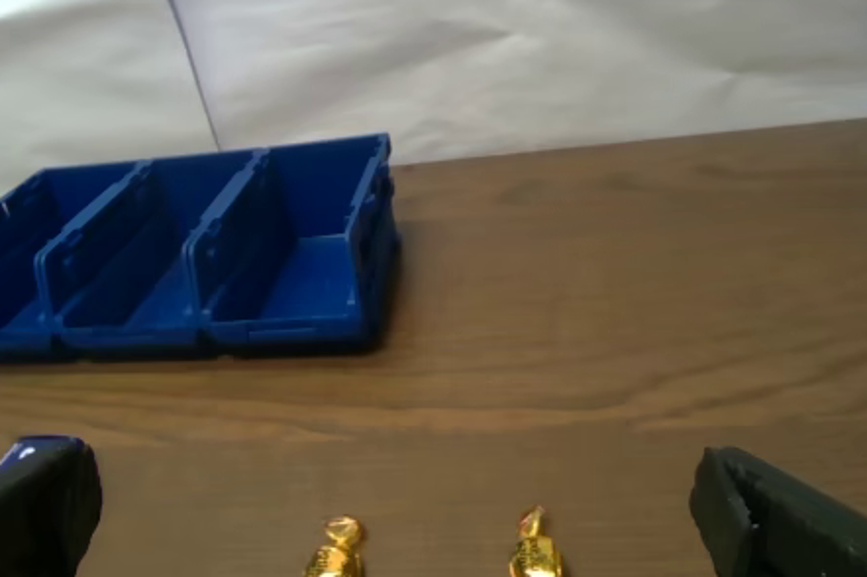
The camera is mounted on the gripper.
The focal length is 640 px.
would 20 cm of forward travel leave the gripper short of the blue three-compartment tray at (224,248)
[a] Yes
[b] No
a
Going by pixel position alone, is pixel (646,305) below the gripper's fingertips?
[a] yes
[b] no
b
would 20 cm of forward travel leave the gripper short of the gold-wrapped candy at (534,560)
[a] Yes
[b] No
b
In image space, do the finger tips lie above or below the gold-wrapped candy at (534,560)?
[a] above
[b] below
a
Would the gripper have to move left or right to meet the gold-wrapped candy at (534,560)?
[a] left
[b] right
b
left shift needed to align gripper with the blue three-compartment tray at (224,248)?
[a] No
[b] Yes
b
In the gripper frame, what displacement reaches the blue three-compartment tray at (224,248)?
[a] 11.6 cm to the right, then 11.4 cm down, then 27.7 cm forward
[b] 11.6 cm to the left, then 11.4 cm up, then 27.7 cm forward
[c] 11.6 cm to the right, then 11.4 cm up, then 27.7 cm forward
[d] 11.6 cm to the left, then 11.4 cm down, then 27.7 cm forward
d
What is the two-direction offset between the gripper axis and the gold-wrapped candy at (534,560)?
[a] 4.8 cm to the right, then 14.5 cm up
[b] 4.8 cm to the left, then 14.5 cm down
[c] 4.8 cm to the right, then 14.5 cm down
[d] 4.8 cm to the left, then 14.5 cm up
c
